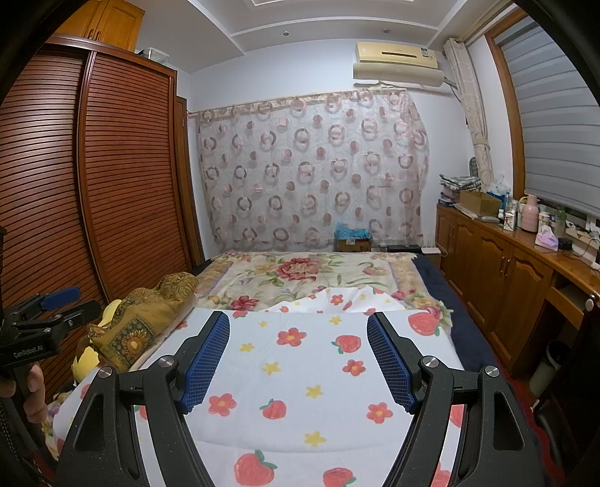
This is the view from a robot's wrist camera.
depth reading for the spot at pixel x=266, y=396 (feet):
1.1
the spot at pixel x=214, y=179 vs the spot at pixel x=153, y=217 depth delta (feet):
3.6
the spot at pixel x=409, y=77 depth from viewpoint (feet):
4.9
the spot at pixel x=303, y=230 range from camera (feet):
7.4
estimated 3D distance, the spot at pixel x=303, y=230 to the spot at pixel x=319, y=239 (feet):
0.6
